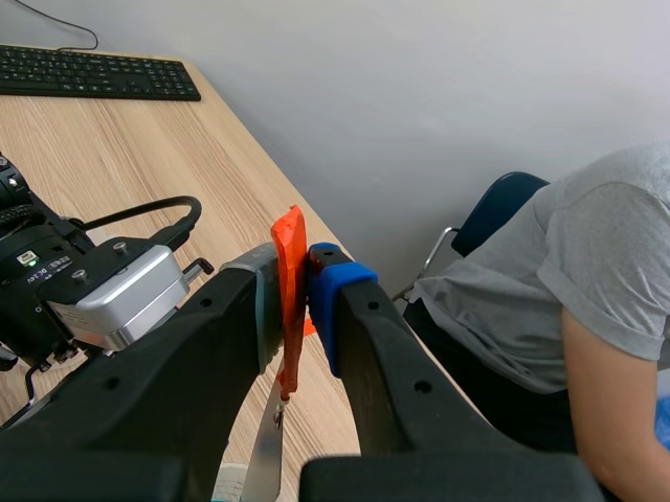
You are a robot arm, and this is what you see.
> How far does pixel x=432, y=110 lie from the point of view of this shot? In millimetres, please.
I'd estimate 855 millimetres.
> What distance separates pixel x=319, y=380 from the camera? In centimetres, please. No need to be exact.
The camera is 45 centimetres from pixel x=319, y=380.
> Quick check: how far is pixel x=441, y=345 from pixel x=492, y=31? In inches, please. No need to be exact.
It comes to 23 inches.
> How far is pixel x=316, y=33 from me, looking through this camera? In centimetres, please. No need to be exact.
78 centimetres, roughly.
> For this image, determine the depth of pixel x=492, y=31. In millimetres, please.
Around 750 millimetres.
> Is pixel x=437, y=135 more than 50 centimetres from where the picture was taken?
Yes.
